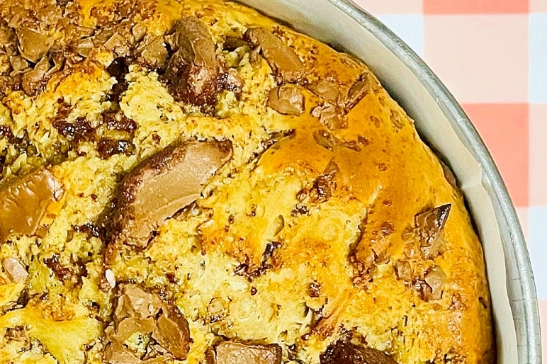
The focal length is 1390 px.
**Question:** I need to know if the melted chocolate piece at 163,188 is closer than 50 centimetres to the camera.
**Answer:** yes

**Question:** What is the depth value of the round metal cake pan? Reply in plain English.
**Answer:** The depth of the round metal cake pan is 35.7 centimetres.

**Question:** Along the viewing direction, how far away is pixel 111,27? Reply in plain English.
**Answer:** The distance between the lens and pixel 111,27 is 33.5 centimetres.

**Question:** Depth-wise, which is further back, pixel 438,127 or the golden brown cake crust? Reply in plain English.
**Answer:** Between pixel 438,127 and the golden brown cake crust, the object deeper in the scene is pixel 438,127.

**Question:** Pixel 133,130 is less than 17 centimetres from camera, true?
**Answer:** no

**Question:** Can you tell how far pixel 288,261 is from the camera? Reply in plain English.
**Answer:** Pixel 288,261 is at a depth of 31.8 centimetres.

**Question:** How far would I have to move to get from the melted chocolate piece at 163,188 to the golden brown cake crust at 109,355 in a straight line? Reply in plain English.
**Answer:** Measured point to point, the melted chocolate piece at 163,188 and the golden brown cake crust at 109,355 are 4.0 centimetres apart.

